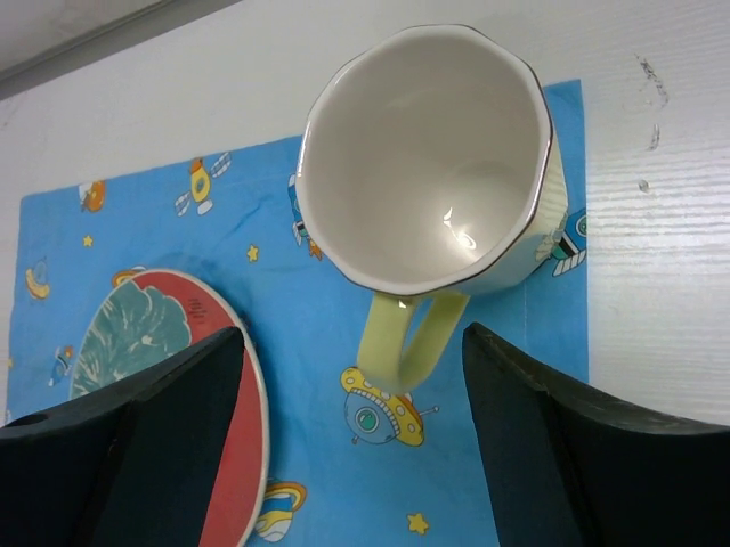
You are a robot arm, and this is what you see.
Operator: If a crop mistakenly cut the part of the plate @ (161, 312) out of the photo, which half was kept, left or right?
a: right
b: left
Robot: a: right
Operator: Looking at a transparency of this image from the side where it reads correctly, is the plate @ (161, 312) to the right or left?
a: left
b: right
Robot: a: left
Operator: Sweeping left in the camera image, does the gripper travel away from or toward the mug @ (472, 233)?
a: toward
b: away from
Robot: b: away from
